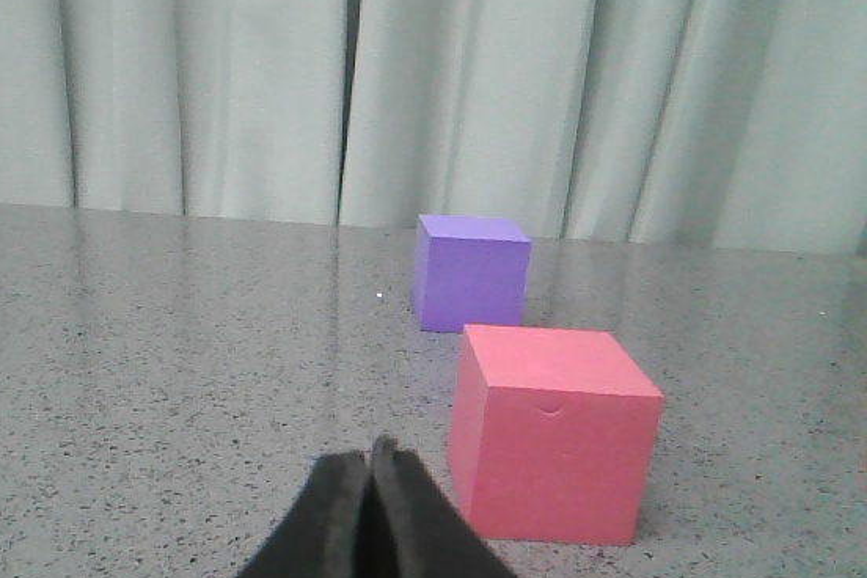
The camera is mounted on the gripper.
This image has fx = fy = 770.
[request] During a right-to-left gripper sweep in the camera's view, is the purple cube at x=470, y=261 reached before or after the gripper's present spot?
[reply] Before
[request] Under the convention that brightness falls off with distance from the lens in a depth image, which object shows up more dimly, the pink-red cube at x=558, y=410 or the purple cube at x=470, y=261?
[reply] The purple cube
